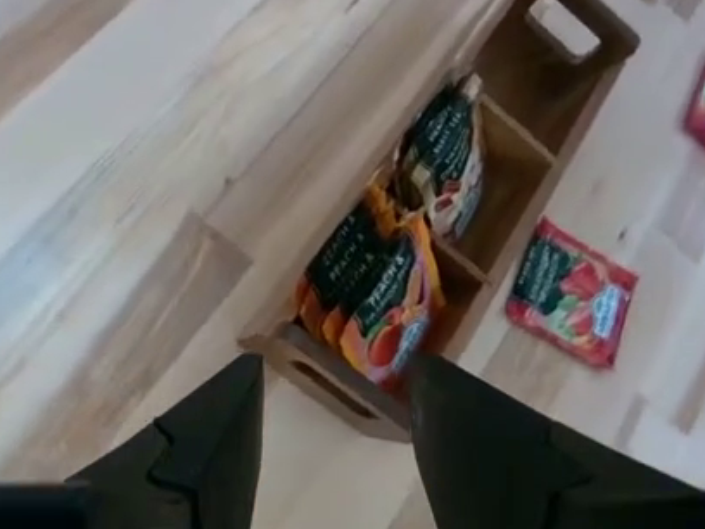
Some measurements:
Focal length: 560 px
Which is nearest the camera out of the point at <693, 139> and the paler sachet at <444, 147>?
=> The paler sachet at <444, 147>.
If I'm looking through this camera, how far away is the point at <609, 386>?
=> About 33.7 cm.
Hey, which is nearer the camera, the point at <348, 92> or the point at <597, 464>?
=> The point at <597, 464>.
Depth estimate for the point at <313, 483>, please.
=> About 26.0 cm.
